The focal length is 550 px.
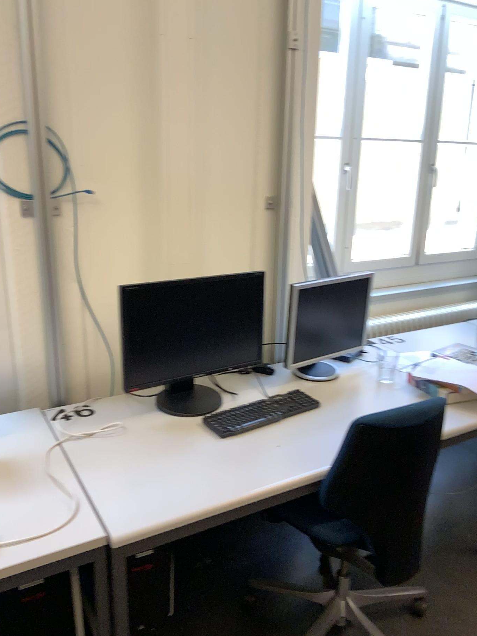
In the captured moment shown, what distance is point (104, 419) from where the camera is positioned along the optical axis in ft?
6.20

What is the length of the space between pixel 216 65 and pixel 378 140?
59.2 inches

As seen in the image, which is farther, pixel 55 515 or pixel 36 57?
pixel 36 57

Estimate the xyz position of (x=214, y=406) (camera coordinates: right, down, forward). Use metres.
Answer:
(-0.09, 0.32, 1.98)

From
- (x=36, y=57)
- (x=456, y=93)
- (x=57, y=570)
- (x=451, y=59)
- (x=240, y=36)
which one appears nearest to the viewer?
(x=57, y=570)

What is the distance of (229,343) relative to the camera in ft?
6.70

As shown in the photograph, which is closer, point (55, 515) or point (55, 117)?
point (55, 515)

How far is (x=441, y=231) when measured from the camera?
385 centimetres

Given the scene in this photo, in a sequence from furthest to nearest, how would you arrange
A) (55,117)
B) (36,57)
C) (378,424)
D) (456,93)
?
(456,93) > (55,117) > (36,57) > (378,424)

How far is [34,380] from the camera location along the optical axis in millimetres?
2027

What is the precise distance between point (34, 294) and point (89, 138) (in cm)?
58

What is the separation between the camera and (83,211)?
78.4 inches

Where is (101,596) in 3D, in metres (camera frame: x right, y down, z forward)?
(-0.35, 0.72, 1.43)

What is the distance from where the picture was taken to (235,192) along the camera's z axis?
2.28 meters

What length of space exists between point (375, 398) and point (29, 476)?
49.3 inches

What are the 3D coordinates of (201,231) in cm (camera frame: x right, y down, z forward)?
(-15, -35, 223)

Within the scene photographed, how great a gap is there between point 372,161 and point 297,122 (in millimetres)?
1175

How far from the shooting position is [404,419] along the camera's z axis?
60.0 inches

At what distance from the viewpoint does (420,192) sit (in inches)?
138

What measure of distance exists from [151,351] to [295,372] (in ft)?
2.27

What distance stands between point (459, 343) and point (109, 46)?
2.00 m

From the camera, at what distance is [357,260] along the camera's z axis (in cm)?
338

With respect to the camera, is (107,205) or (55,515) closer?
(55,515)
